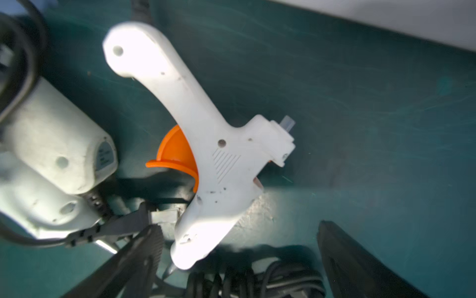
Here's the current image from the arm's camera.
How do I reposition the tool tip sideways and up or down so it's aimed at the white glue gun? (in mm) Return JSON. Positive means right and up. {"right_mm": -8, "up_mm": 45}
how far away is the white glue gun from the camera in this shot
(in mm) Return JSON. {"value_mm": 89}
